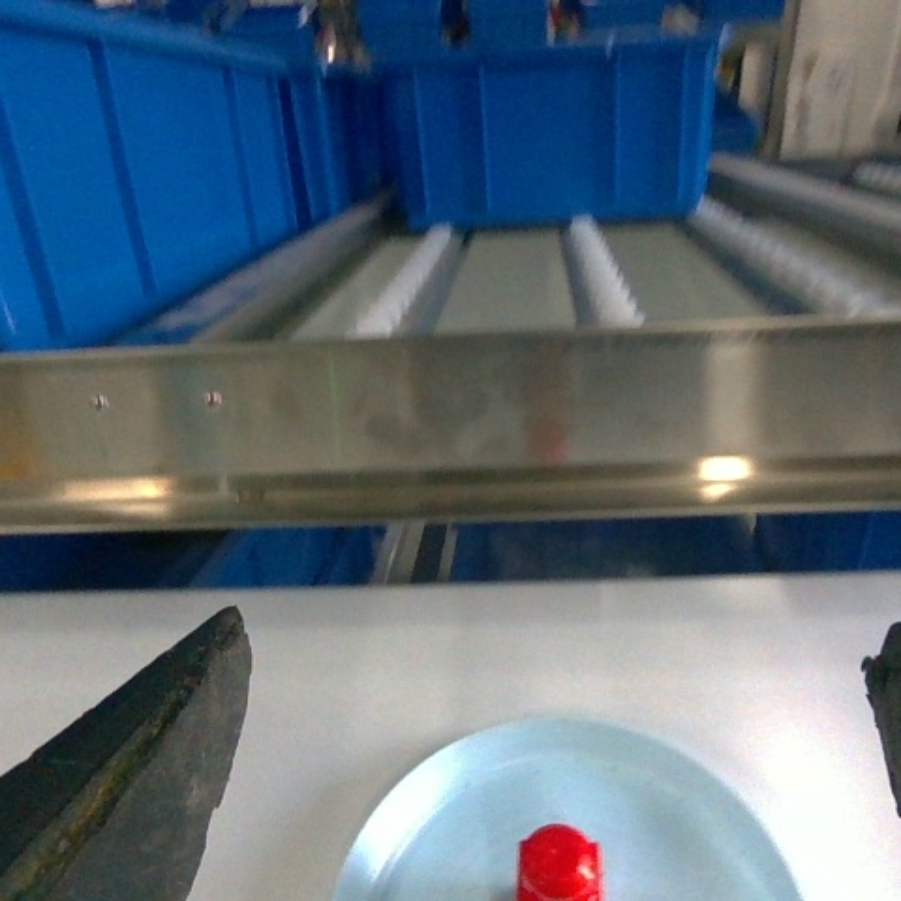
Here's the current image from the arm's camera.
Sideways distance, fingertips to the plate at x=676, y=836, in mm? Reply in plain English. About 70 mm right.
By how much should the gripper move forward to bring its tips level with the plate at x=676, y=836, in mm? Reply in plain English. 124 mm.
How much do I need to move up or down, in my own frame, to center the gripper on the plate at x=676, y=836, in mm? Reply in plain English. I'd say 230 mm down.
